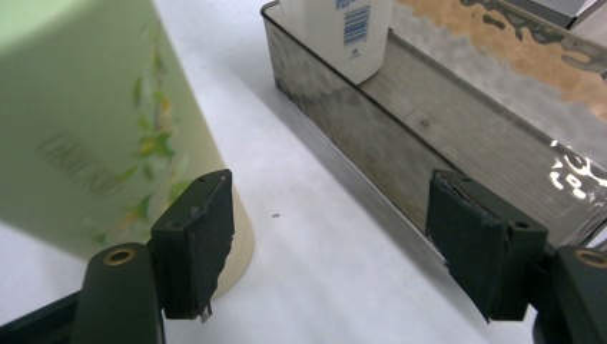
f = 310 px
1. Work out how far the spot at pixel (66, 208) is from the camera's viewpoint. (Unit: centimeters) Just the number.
9.0
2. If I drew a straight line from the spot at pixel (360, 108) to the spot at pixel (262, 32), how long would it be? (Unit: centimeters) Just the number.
21.8
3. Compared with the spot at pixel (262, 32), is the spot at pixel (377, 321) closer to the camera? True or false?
True.
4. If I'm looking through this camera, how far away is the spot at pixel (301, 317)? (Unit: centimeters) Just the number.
19.3
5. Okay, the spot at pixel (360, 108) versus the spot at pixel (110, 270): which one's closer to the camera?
spot at pixel (110, 270)
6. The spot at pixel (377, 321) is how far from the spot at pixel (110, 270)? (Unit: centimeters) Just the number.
16.9
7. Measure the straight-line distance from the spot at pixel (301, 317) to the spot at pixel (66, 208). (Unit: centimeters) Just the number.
14.7
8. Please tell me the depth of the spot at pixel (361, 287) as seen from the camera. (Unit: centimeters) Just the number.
20.1
